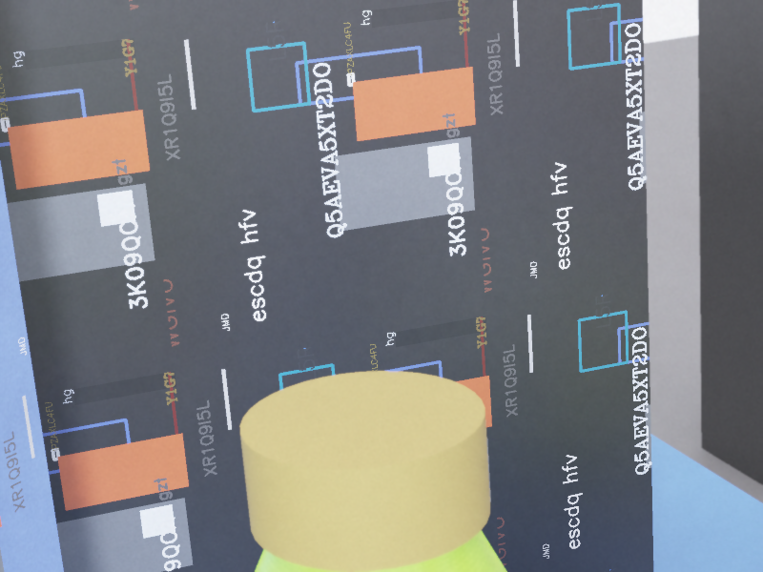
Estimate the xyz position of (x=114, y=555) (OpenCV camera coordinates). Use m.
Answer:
(-0.065, 0.066, 0.376)

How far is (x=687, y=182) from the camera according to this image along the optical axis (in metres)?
3.566

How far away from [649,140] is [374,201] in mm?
3700

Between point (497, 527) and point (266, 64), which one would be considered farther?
point (497, 527)

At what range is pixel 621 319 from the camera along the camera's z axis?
401mm

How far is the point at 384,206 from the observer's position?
14.63 inches

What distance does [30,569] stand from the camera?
0.337 m

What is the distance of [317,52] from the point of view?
35.6cm

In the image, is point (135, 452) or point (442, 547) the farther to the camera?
point (135, 452)

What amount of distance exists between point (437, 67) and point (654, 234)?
2880mm

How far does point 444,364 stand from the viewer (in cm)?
38.9

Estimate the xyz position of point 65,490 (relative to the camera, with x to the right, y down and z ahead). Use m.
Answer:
(-0.076, 0.049, 0.367)

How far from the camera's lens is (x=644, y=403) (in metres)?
0.410

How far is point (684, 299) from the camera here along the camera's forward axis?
2796 mm

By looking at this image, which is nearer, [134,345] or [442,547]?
[442,547]

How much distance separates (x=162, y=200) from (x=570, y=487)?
137mm

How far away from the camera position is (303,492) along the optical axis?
176 mm

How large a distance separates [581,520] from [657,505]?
0.075 meters

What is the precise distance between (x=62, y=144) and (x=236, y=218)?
4.4cm

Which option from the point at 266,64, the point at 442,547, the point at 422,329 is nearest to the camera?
the point at 442,547

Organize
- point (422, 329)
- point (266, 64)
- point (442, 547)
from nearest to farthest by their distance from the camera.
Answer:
1. point (442, 547)
2. point (266, 64)
3. point (422, 329)

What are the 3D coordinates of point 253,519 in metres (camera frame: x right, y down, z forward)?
(-0.016, 0.028, 0.185)

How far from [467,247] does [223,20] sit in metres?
0.084
